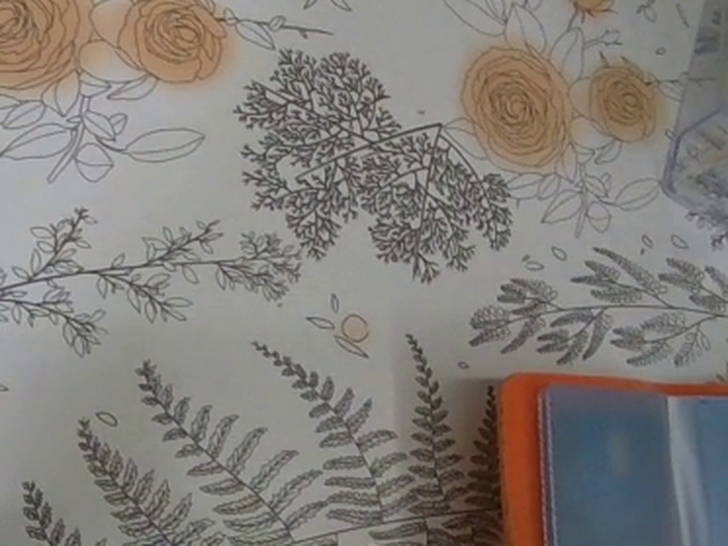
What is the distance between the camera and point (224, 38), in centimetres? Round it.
21 centimetres.

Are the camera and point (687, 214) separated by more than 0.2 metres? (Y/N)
Y.

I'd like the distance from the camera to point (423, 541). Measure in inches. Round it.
8 inches.

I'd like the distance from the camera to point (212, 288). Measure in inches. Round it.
7 inches.

